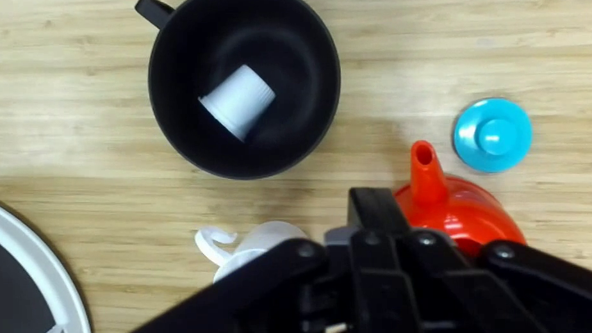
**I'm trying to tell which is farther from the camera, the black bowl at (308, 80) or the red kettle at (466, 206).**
The black bowl is more distant.

